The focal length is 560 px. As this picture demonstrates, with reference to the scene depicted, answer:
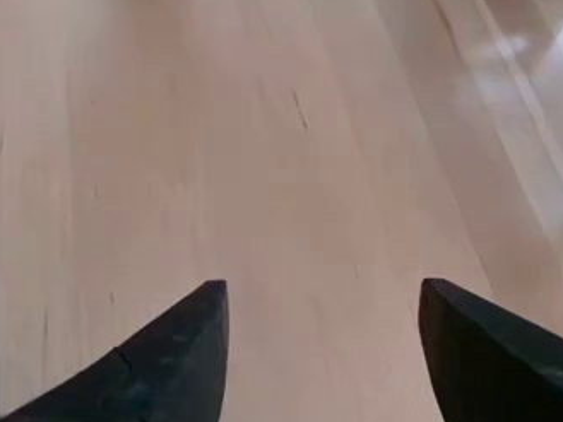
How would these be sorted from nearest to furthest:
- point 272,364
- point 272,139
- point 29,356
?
point 29,356 → point 272,364 → point 272,139

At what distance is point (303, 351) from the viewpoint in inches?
8.77

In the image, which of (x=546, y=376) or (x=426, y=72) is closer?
(x=546, y=376)

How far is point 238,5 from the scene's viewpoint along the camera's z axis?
317 mm

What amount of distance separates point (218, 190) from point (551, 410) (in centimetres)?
19.5

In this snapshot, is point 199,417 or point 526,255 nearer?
point 199,417

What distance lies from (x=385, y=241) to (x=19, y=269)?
158 millimetres

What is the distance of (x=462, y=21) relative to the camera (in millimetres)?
378

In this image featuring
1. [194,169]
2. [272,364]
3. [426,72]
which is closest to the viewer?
[272,364]

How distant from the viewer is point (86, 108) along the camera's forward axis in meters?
0.249

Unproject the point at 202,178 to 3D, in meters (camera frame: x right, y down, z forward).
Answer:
(-0.036, -0.015, 0.249)

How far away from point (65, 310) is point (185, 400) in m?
0.145

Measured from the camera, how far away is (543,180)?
12.60 inches

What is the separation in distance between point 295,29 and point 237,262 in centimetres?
15.6

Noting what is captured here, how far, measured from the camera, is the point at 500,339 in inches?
3.12

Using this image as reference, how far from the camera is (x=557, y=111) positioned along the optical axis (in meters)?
0.358

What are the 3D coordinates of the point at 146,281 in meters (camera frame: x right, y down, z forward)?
(-0.053, 0.028, 0.217)

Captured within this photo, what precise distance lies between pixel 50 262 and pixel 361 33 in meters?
0.227

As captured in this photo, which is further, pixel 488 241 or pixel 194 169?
pixel 488 241

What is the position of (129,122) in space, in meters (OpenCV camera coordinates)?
(-0.070, -0.041, 0.253)

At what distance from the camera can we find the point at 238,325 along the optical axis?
220mm

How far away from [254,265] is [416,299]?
0.250 feet

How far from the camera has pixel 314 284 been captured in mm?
239
